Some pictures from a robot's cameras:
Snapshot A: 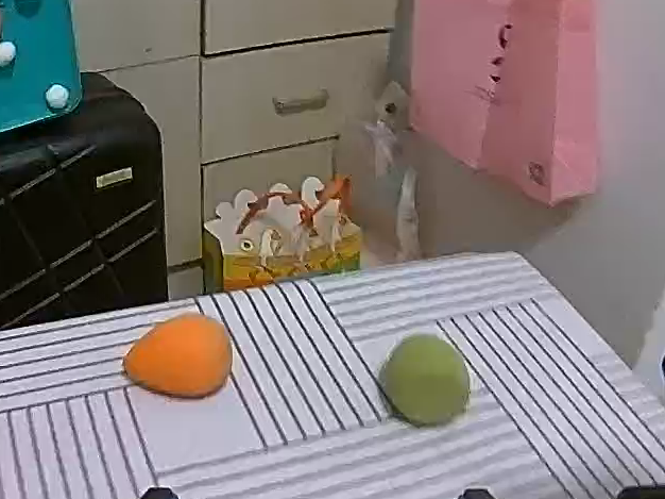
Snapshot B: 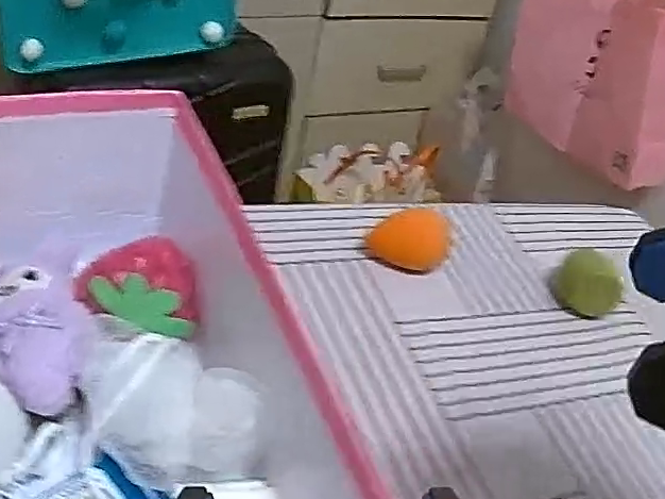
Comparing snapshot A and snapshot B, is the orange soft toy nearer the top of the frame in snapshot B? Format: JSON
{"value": "yes"}

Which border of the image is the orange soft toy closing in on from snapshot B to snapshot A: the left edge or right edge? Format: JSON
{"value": "left edge"}

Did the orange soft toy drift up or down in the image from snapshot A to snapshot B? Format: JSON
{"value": "up"}

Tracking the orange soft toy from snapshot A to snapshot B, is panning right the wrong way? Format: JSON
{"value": "no"}

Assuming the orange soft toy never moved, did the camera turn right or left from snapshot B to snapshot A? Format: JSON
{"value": "right"}

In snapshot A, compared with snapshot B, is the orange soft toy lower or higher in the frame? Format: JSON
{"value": "lower"}

